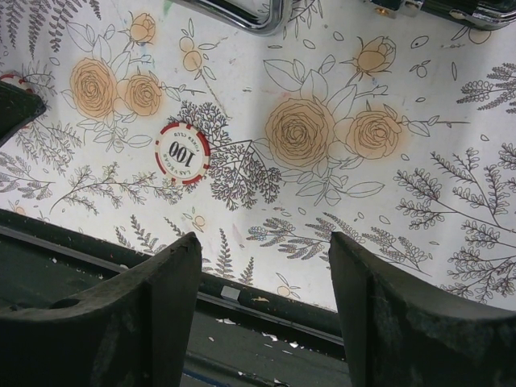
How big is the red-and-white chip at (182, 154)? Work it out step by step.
True span ≈ 4.0 cm
Edge pixels: (182, 122), (182, 184)
Apparent span = 184 − 122 = 62 px
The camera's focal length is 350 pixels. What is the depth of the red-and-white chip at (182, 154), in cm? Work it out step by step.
Depth = focal length × true span ÷ apparent span = 350 × 4.0 ÷ 62 = 22.6 cm
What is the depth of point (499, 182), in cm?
17.4
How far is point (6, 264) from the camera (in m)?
0.320
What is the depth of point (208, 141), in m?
0.220
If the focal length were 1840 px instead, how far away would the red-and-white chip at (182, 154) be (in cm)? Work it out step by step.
Depth = focal length × true span ÷ apparent span = 1840 × 4.0 ÷ 62 = 118.7 cm
